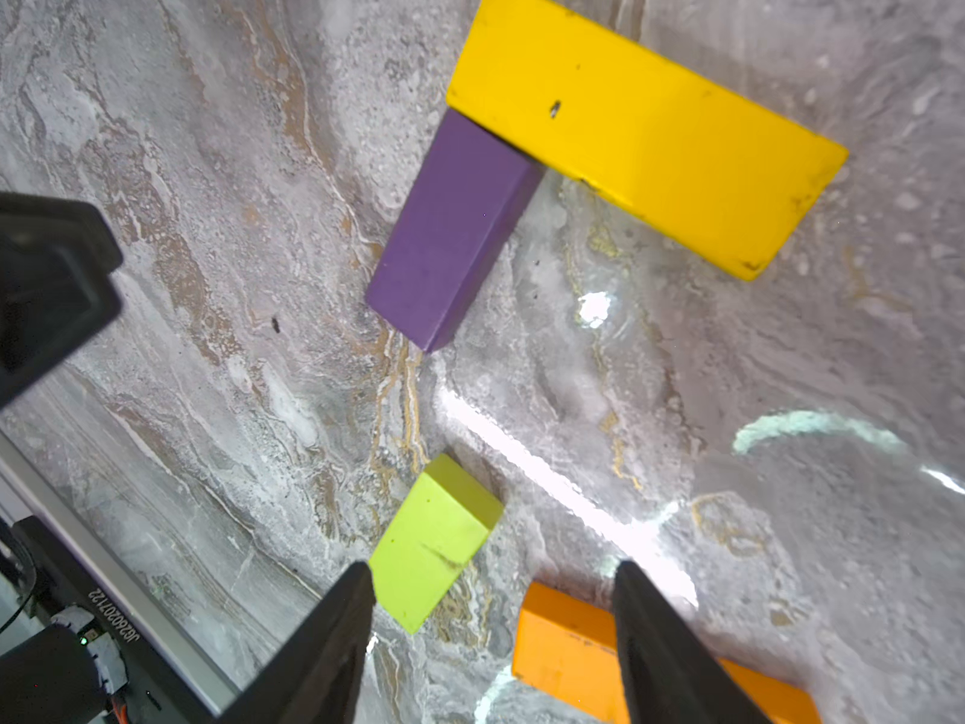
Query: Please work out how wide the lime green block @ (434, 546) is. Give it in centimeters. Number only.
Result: 3.0
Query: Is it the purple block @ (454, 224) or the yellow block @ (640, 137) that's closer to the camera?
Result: yellow block
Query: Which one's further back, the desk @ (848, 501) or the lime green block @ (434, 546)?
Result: lime green block
